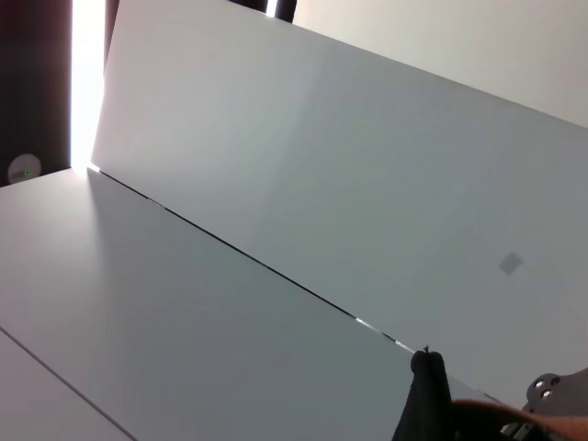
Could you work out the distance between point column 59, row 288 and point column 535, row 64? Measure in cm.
Roughly 105.0 cm
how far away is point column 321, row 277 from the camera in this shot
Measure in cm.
Roughly 85.9 cm
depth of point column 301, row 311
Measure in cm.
Roughly 81.9 cm
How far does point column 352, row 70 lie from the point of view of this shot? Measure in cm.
Roughly 76.6 cm
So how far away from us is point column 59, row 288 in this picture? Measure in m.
Roughly 0.744 m
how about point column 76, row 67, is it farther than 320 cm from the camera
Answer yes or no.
No
